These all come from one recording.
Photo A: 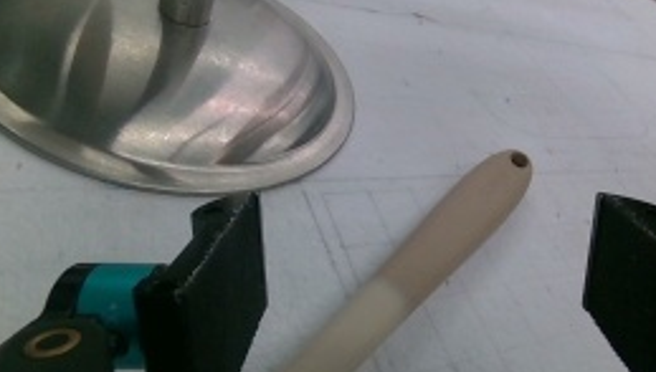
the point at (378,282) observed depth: 15.9 centimeters
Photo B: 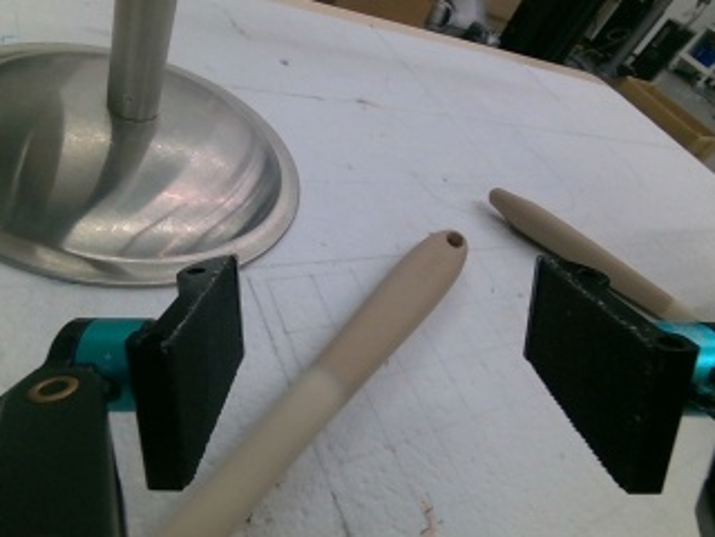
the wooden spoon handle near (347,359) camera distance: 15.3 centimeters
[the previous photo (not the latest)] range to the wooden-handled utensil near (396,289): 15.8 centimeters
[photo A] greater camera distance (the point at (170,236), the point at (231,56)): the point at (231,56)
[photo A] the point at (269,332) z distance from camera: 15.0 centimeters
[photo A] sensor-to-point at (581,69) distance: 36.4 centimeters
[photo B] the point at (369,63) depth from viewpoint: 35.8 centimeters
